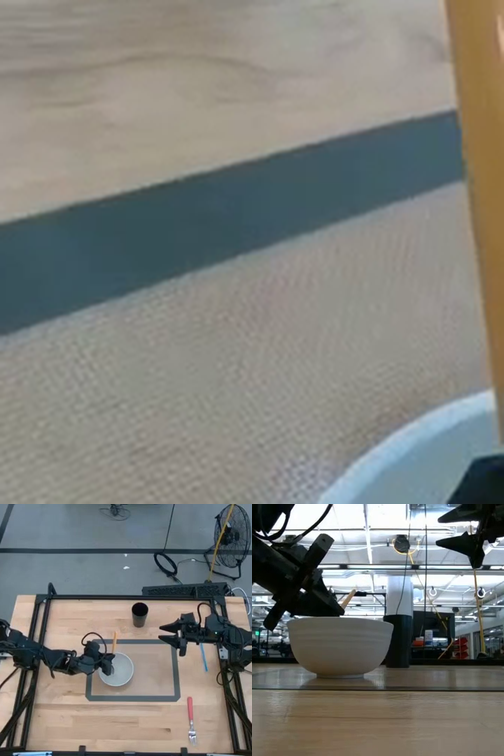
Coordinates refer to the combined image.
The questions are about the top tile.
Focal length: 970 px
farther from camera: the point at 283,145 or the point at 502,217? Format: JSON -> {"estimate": "point at 283,145"}
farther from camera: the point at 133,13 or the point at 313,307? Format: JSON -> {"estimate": "point at 133,13"}
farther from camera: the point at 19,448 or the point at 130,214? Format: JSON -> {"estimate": "point at 130,214"}
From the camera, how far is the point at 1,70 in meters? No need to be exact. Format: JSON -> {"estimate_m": 0.25}
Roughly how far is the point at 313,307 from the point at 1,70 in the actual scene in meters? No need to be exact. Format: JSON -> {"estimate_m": 0.09}
